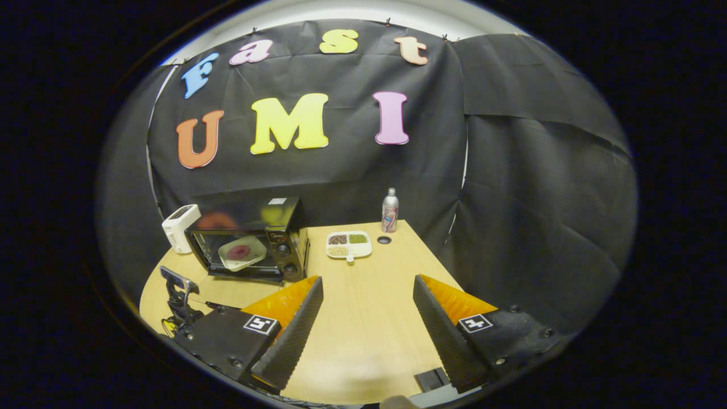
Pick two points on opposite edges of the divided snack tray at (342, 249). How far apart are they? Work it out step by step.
Real size ≈ 15.6 cm
Opposite edges: (326, 246), (371, 246)
Size in the image = 371 − 326 = 45 px
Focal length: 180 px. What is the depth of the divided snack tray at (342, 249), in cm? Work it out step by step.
Depth = focal length × real size ÷ size in the image = 180 × 15.6 ÷ 45 = 62.4 cm
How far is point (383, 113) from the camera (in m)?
0.658
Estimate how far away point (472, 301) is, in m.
0.085
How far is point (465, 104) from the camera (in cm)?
67.7
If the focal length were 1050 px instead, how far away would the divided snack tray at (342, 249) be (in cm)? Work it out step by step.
Depth = focal length × real size ÷ size in the image = 1050 × 15.6 ÷ 45 = 364.0 cm
